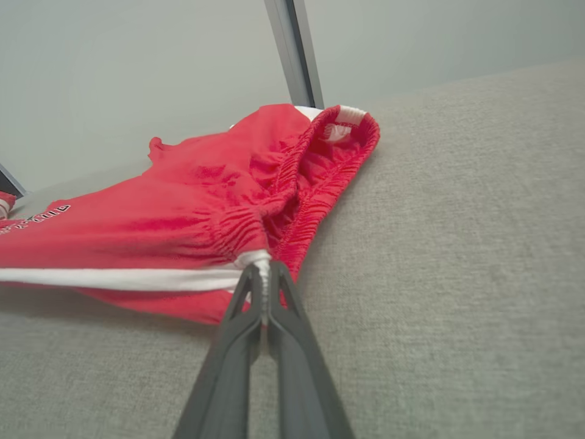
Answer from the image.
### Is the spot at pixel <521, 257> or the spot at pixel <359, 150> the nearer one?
spot at pixel <521, 257>

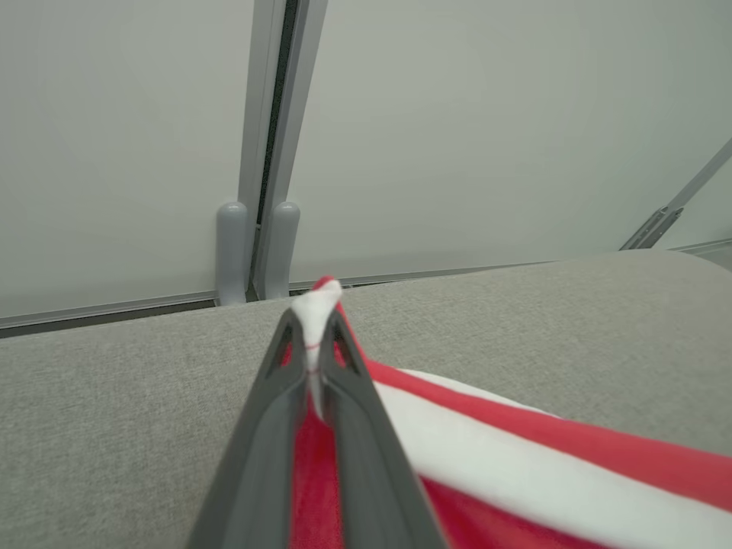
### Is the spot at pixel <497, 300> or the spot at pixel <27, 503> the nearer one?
spot at pixel <27, 503>

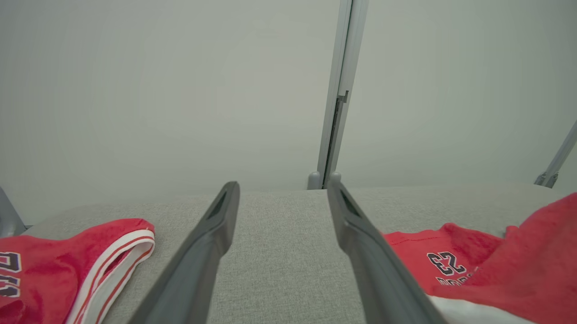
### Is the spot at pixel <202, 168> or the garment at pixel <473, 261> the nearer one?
garment at pixel <473, 261>

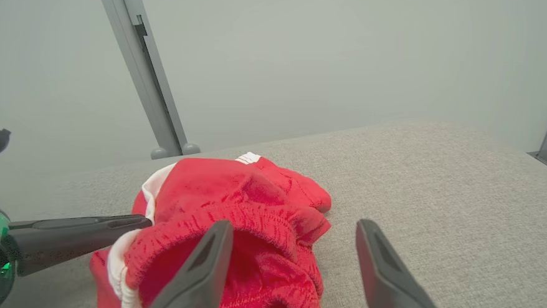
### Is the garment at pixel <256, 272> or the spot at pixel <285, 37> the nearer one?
garment at pixel <256, 272>

